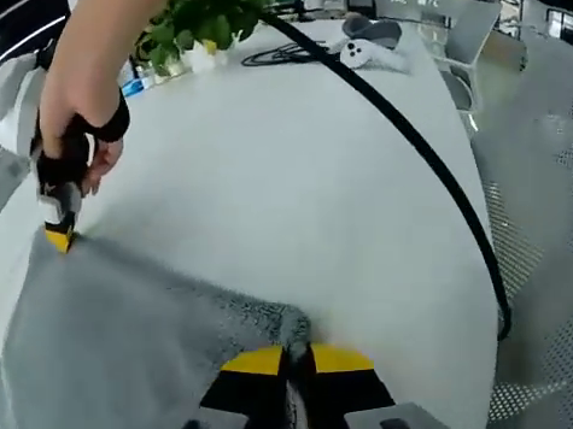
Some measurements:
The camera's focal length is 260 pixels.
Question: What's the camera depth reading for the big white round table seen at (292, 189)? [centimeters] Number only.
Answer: 20.4

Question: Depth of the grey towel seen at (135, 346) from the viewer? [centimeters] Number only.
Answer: 12.5

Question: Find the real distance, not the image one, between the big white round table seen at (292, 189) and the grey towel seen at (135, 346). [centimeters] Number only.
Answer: 16.4

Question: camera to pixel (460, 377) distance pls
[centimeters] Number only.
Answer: 9.0

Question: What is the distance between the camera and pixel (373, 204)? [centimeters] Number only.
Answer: 18.0

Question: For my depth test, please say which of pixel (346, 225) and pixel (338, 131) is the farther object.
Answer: pixel (338, 131)

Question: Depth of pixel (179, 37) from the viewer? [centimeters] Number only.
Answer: 45.7

